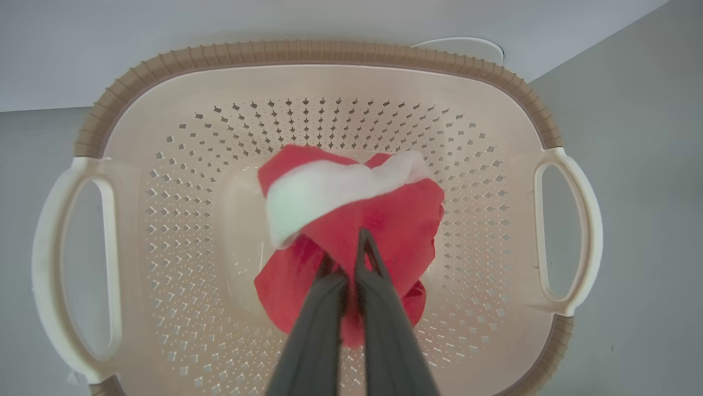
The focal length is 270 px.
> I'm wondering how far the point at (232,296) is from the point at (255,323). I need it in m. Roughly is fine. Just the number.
0.04
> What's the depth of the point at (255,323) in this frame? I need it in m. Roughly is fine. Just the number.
0.27
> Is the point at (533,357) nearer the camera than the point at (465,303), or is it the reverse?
point at (533,357)
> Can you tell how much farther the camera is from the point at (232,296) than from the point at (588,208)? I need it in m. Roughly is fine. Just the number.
0.13
